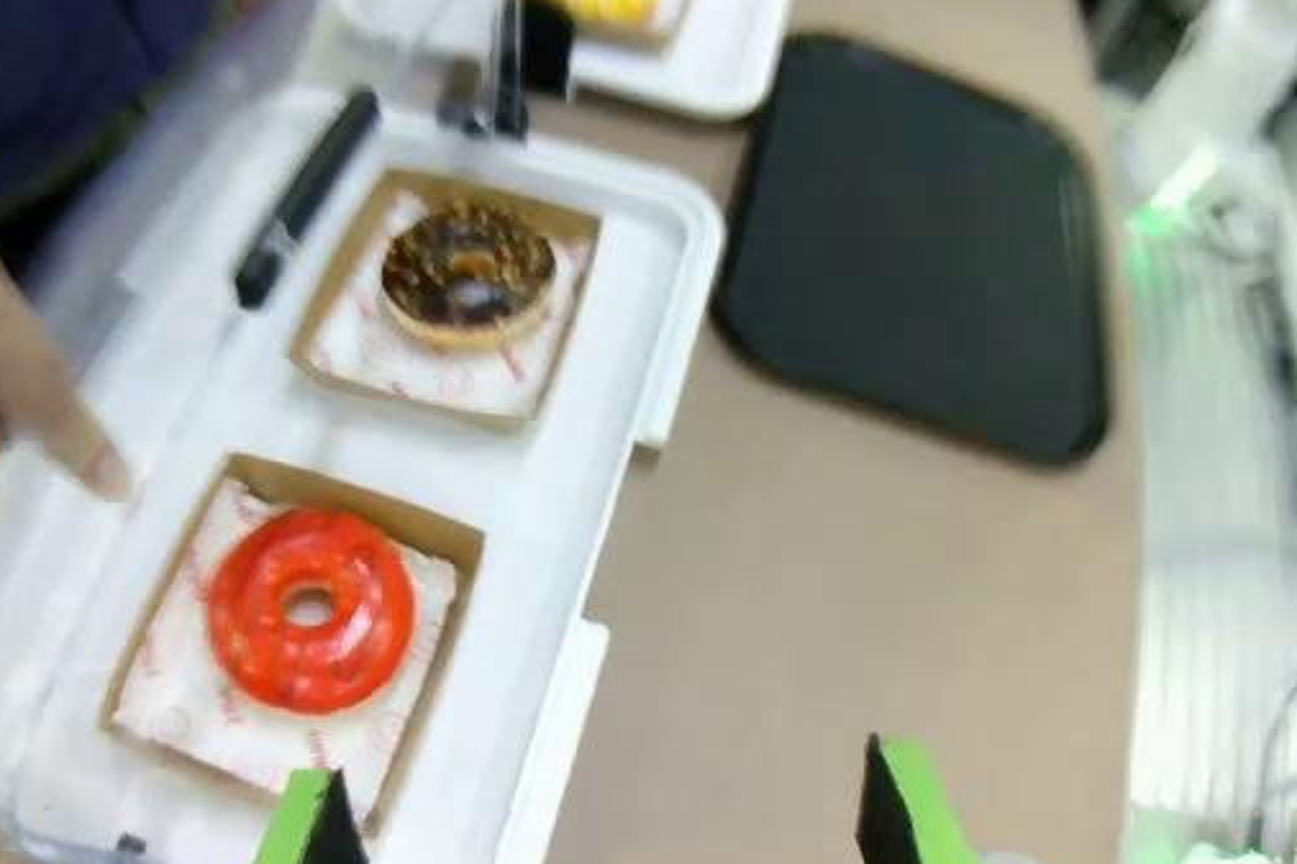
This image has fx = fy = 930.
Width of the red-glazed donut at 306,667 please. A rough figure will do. 88 mm
